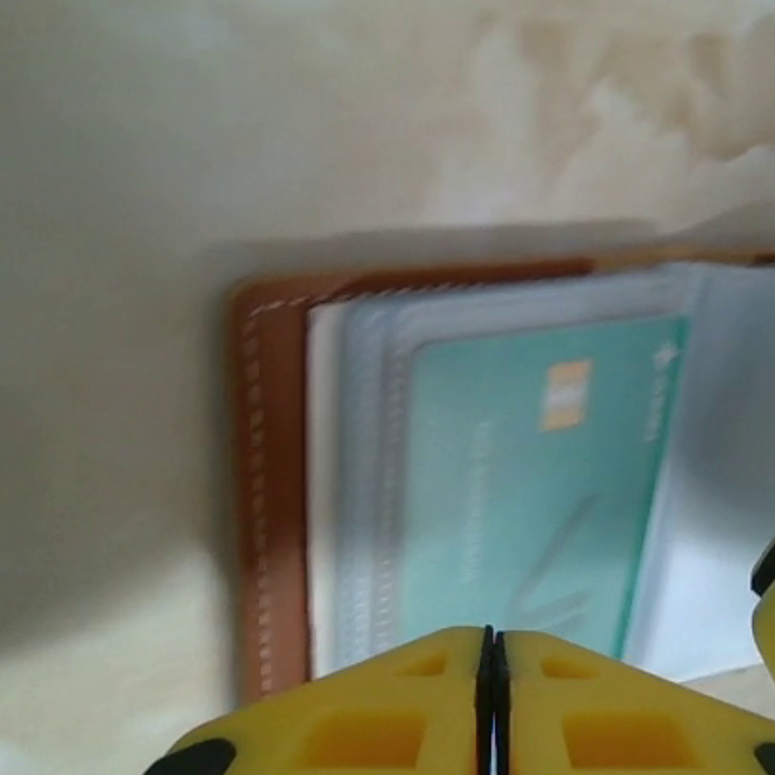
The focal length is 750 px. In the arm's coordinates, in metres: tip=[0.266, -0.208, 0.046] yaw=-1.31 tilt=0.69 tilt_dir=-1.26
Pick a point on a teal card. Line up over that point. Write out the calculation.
Teal card: pixel (534, 427)
Spot straight below the gripper: (399, 577)
Offset right in the picture ≈ 0.024 m
Offset up in the picture ≈ 0.017 m
Picture right, in the arm's axes = (cos(yaw), sin(yaw)) = (cos(-1.31), sin(-1.31)) = (0.258, -0.966)
Picture up, in the arm's axes = (-sin(yaw), cos(yaw)) = (0.966, 0.258)
Move = offset right × picture right + offset up × picture up = 0.024 × (0.258, -0.966) + 0.017 × (0.966, 0.258) = (0.023, -0.019) m
Target = tip + move = (0.266, -0.208) + (0.023, -0.019) = (0.289, -0.227) m
Length of the move = √(0.023² + (-0.019)²) = 0.030 m
Lined up already (within 0.02 m)? 0.030 ≥ 0.02, so no
